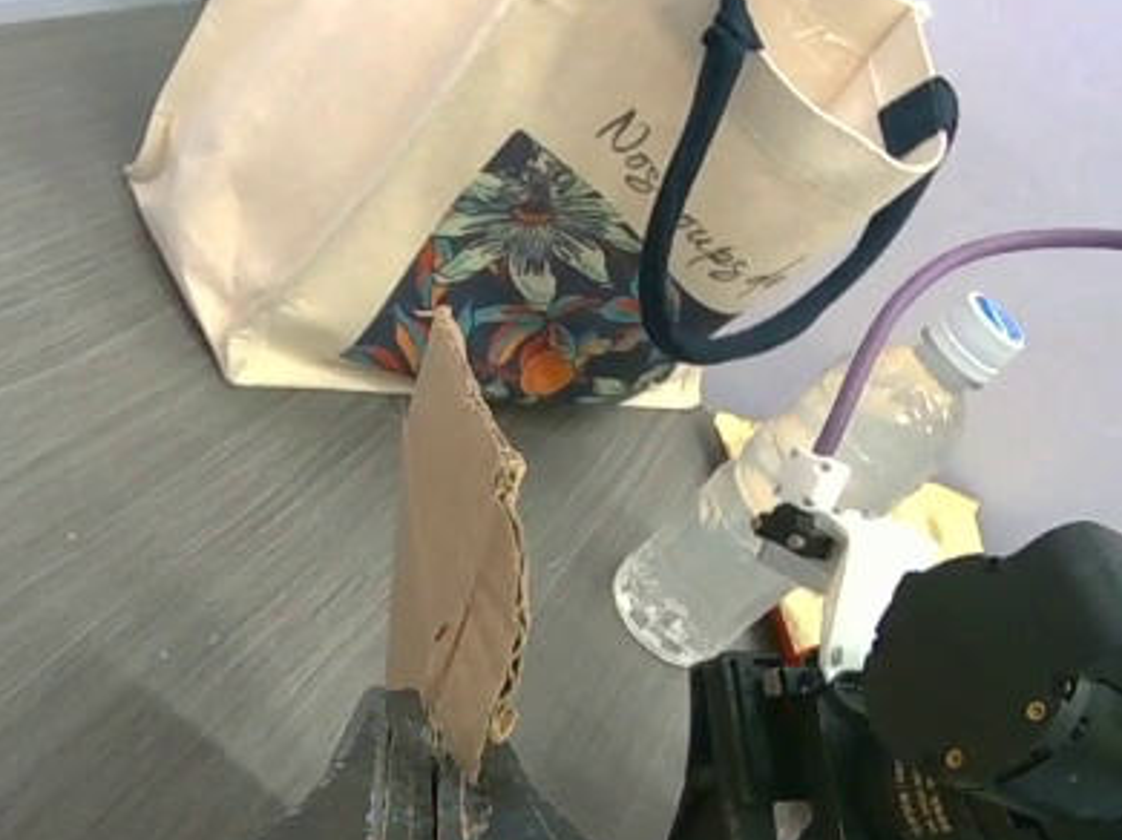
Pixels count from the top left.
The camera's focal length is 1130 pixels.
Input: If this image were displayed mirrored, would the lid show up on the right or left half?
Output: left
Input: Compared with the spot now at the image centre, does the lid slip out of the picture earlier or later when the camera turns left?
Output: earlier
